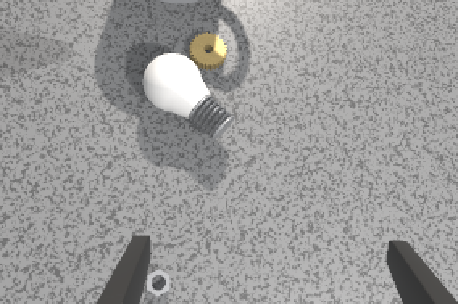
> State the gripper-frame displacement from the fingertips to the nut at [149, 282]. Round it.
0.07 m to the left, then 0.14 m down, then 0.15 m forward
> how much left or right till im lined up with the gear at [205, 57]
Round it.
0.03 m to the left
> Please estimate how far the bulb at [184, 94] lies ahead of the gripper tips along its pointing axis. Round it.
0.21 m
